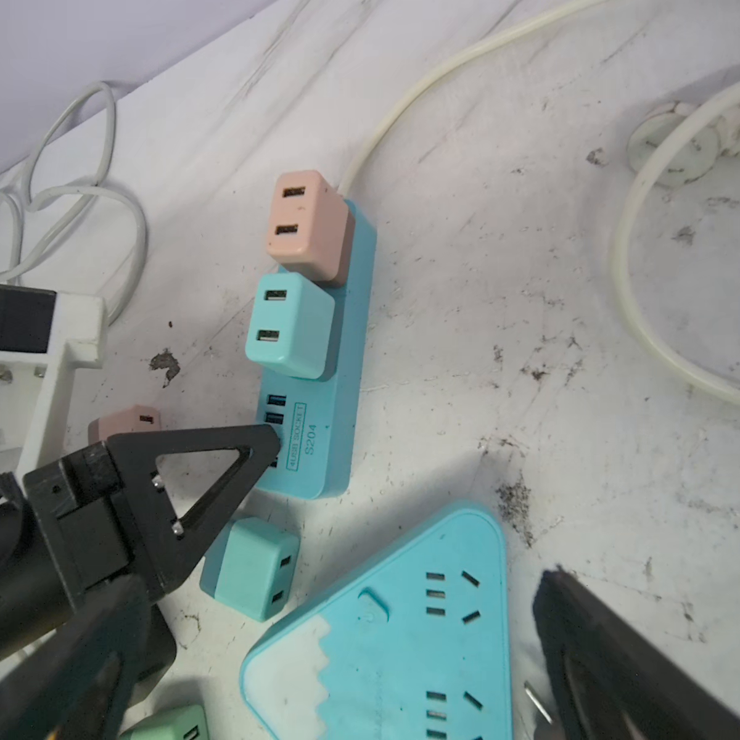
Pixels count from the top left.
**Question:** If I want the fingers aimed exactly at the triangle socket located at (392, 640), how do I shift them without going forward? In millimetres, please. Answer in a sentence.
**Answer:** Move 26 mm to the right and 92 mm down to align with the triangle socket located at (392, 640).

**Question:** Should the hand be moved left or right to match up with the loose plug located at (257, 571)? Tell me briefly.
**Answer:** Should be left.

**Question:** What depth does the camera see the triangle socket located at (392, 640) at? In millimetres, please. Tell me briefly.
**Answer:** Looks like 177 mm.

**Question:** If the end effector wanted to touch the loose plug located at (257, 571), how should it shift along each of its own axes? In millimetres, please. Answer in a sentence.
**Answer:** The hand-frame displacement from the fingertips to the loose plug located at (257, 571) is 40 mm to the left, 109 mm down and 91 mm forward.

